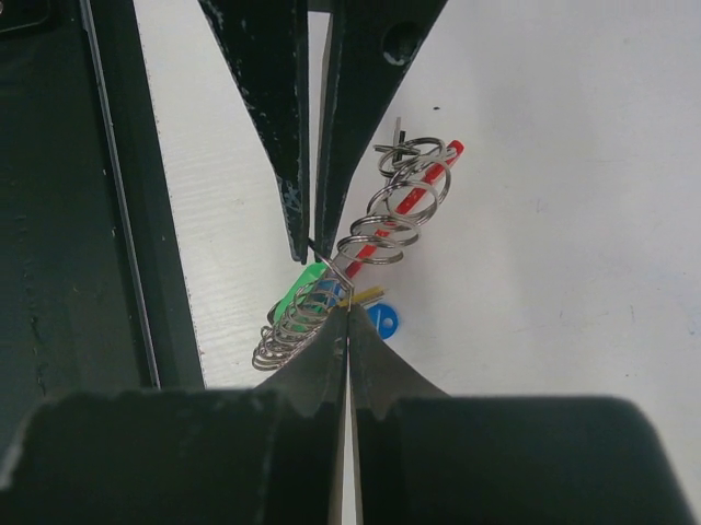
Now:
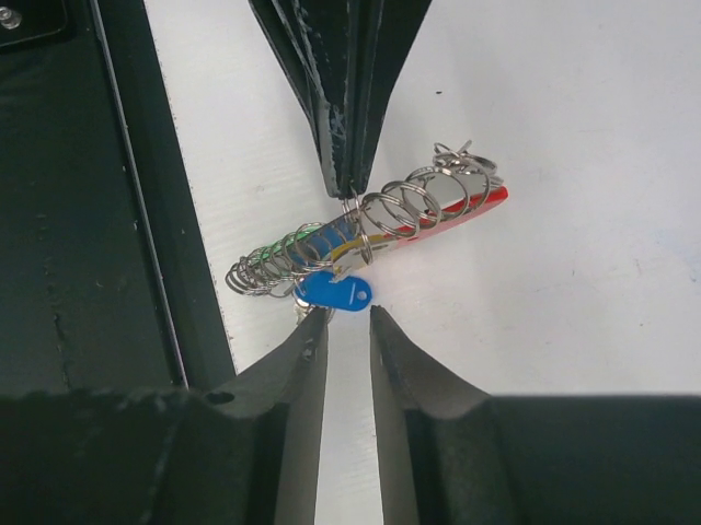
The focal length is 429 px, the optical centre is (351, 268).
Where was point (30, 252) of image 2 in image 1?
[10, 252]
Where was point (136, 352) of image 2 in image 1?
[109, 360]
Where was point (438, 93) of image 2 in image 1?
[436, 109]
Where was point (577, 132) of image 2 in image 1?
[584, 162]
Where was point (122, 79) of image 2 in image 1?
[106, 75]
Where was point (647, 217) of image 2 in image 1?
[650, 260]
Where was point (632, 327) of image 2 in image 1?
[617, 377]
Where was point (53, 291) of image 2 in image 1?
[31, 293]
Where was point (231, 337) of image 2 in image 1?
[202, 352]
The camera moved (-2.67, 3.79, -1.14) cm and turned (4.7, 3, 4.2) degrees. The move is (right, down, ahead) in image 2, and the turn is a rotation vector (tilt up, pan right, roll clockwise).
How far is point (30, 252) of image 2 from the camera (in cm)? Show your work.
Match in image 1: (10, 252)
Lens distortion: small
With the camera's turn undone = (10, 252) rotated by (-4.7, -3, -4.2) degrees = (-28, 314)
Shift in y = 314 - 252 = 62 px
Pixels from centre = 314 - 268 = 46 px
Depth = (focal length · move down - pixels from centre · move ahead) / shift = (429 · 3.79 - 46 · (-1.14)) / 62 = (1625.91 - (-52.44)) / 62 = 1678.35 / 62 = 27.1 cm
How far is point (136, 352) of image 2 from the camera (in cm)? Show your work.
Match in image 1: (109, 360)
Lens distortion: small
With the camera's turn undone = (109, 360) rotated by (-4.7, -3, -4.2) degrees = (81, 421)
Shift in y = 421 - 352 = 69 px
Pixels from centre = 421 - 268 = 153 px
Depth = (focal length · move down - pixels from centre · move ahead) / shift = (429 · 3.79 - 153 · (-1.14)) / 69 = (1625.91 - (-174.42)) / 69 = 1800.33 / 69 = 26.1 cm
